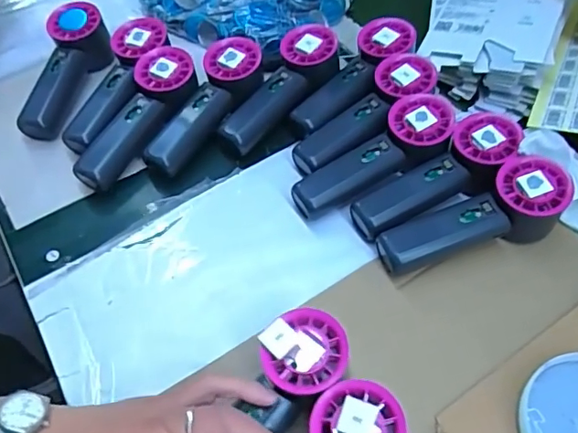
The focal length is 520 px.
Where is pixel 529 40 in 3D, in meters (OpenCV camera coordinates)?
(0.241, -0.176, 0.524)

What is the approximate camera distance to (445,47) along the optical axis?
0.55 meters

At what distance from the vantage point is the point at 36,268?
0.45 meters

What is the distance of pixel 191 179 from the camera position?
492mm

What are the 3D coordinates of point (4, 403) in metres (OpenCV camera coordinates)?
(-0.172, 0.113, 0.316)

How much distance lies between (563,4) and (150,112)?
44.4cm

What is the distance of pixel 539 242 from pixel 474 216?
0.220 feet

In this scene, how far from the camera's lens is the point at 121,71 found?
1.739ft

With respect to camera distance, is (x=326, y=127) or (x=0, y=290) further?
(x=0, y=290)

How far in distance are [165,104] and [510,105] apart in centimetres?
34.9

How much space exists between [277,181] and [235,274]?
10.3 cm

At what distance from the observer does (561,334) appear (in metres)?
0.40

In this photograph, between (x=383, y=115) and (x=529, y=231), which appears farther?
(x=383, y=115)

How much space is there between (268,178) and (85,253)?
17.6 centimetres

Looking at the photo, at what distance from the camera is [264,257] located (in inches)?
17.59

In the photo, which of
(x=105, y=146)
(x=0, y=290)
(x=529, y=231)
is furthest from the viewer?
(x=0, y=290)

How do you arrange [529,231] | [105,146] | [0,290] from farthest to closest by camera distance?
[0,290] → [105,146] → [529,231]

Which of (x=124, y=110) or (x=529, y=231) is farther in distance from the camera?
(x=124, y=110)

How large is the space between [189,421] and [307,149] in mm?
263

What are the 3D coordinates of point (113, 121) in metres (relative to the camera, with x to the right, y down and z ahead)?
(-0.165, -0.090, 0.493)

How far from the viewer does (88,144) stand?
494mm

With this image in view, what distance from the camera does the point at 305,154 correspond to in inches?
18.70

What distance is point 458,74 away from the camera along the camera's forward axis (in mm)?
539
